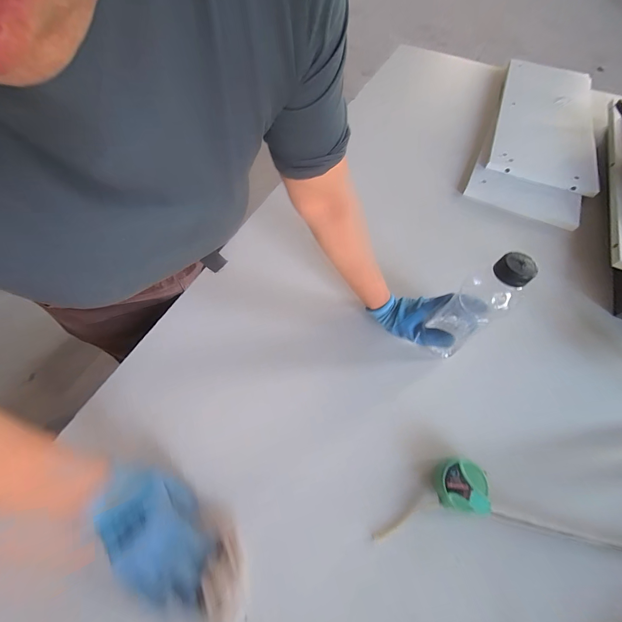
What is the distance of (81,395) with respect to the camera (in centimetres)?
134.6

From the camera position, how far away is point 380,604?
0.362 metres

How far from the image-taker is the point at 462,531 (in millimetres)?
389

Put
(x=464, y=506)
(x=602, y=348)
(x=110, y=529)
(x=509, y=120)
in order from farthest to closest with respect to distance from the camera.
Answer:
1. (x=509, y=120)
2. (x=602, y=348)
3. (x=464, y=506)
4. (x=110, y=529)

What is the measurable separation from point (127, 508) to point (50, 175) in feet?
1.170

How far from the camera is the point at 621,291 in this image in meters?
0.577

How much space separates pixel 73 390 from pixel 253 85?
1.630 meters

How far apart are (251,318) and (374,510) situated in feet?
1.268

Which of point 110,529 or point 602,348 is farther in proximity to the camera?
point 602,348

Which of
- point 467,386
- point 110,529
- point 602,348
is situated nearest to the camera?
point 110,529

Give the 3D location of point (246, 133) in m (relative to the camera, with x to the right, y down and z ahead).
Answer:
(-0.051, -0.141, 0.229)

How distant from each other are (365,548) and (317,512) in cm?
7.9

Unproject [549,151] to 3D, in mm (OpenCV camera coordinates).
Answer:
(662, -443, 801)

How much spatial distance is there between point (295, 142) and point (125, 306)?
464 millimetres

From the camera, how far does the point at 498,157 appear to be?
30.11 inches

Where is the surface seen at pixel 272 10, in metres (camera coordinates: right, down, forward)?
(-0.024, -0.188, 0.180)

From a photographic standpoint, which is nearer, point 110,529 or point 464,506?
point 110,529

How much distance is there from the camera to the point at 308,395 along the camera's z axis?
1.788 feet

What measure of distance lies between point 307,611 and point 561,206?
0.921 meters

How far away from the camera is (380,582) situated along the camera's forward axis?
0.376 metres

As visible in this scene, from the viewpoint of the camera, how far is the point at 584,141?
804 millimetres

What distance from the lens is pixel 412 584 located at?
371mm

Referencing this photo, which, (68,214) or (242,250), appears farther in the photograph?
(242,250)
